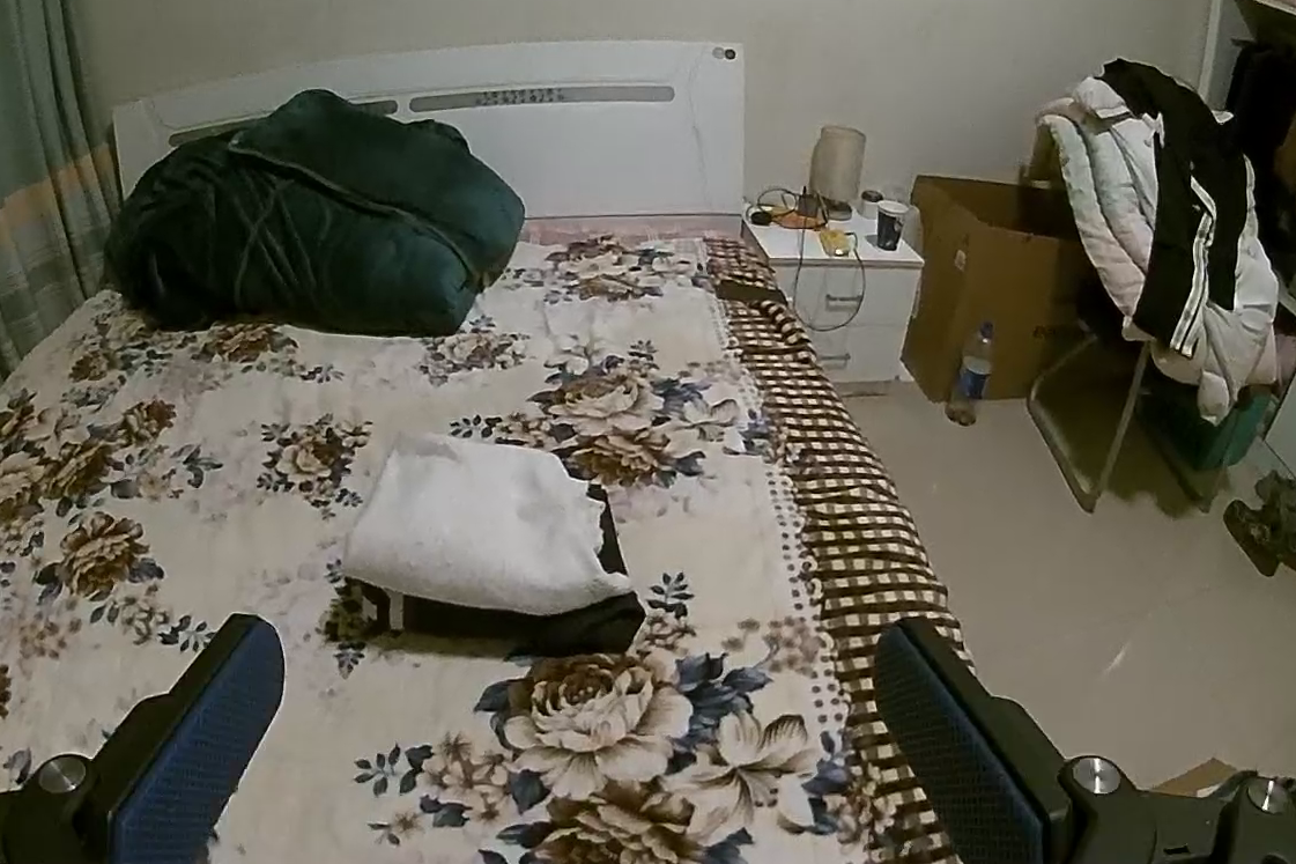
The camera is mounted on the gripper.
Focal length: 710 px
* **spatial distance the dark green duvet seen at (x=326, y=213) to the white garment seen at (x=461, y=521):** 89.7 centimeters
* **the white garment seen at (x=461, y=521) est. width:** 26.2 centimeters
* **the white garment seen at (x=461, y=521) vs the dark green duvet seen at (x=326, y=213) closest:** The white garment
